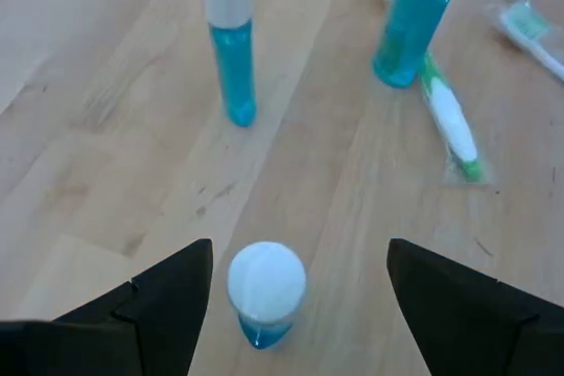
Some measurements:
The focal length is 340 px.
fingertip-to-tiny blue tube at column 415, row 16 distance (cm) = 15
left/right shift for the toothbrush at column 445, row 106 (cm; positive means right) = +10
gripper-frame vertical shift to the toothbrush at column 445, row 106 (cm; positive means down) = -3
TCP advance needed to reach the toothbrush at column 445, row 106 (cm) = 12
